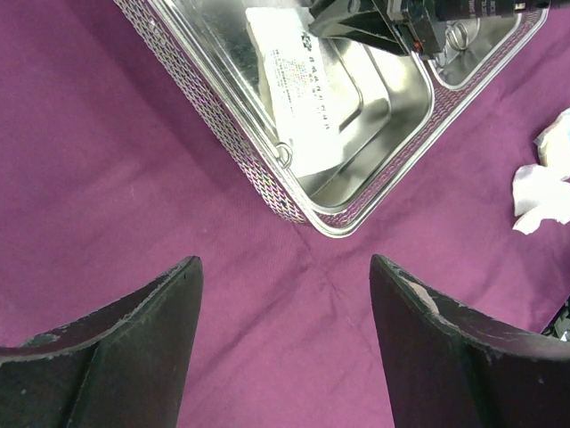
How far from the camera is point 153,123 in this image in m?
0.261

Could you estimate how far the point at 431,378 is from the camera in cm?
8.4

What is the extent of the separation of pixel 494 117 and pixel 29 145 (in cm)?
45.6

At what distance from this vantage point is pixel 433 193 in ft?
1.309

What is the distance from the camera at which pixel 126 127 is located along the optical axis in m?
0.253

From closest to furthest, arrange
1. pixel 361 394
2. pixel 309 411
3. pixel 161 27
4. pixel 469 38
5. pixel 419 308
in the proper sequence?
1. pixel 419 308
2. pixel 161 27
3. pixel 309 411
4. pixel 361 394
5. pixel 469 38

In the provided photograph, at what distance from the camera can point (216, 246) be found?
0.288m

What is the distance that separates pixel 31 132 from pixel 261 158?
0.449ft

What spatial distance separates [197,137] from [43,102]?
0.095 m

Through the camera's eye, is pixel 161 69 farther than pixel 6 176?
Yes

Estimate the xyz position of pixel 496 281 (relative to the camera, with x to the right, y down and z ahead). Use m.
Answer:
(0.257, 0.082, 0.462)

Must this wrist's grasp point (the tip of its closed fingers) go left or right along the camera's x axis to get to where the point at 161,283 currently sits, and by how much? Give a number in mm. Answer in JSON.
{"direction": "left", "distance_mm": 35}

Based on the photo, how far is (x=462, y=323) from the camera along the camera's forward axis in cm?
8.2

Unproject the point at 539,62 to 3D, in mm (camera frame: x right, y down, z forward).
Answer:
(324, -192, 482)

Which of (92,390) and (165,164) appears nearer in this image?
(92,390)

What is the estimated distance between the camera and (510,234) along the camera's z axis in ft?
1.550

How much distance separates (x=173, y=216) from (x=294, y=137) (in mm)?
108

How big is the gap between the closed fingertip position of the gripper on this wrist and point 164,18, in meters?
0.141

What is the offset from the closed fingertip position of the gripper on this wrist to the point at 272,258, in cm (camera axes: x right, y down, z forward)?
(-1.0, 1.6, 16.1)

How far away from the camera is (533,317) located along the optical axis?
504mm

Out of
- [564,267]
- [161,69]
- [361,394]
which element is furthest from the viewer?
[564,267]

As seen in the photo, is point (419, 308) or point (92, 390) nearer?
point (92, 390)

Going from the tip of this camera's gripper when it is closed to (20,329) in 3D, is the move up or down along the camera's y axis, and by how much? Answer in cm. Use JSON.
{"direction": "down", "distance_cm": 5.0}

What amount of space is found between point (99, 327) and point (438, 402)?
0.242 feet

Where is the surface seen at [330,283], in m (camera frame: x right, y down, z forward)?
(0.041, 0.062, 0.341)

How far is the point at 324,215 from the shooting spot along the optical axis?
25.8 centimetres

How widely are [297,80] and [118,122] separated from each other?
13.4 centimetres
